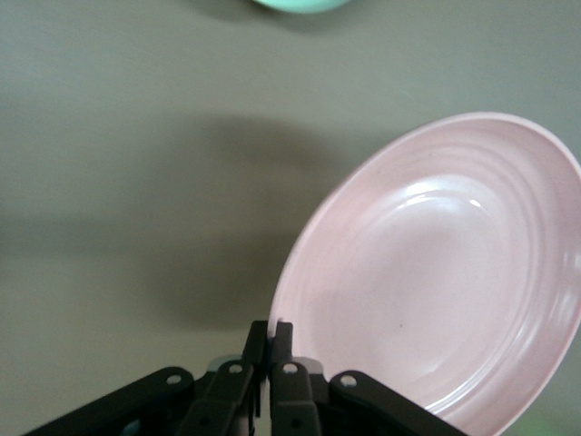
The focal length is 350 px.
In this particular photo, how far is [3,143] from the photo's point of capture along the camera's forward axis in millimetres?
262

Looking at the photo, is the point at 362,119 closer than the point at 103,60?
No

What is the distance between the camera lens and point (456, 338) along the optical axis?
0.20m

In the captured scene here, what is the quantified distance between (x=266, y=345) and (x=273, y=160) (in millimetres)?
197

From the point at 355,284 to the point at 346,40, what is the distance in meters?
0.22

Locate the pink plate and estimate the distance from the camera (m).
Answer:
(436, 272), 0.187 m

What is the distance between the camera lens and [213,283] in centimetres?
33.5

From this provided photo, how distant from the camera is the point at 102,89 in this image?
265mm

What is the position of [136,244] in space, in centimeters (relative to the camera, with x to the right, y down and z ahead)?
(-13.7, 2.0, 30.7)

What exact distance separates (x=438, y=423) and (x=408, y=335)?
0.11 metres

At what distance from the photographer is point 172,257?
12.51 inches

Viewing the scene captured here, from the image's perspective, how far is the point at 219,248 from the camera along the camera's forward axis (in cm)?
32.5

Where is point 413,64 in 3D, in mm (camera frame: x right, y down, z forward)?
(107, -141, 313)

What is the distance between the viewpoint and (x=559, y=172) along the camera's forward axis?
6.80 inches

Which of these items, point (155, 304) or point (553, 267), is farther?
point (155, 304)

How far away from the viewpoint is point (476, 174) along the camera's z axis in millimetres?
172

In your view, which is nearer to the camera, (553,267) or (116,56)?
(553,267)

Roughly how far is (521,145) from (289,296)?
0.13 m
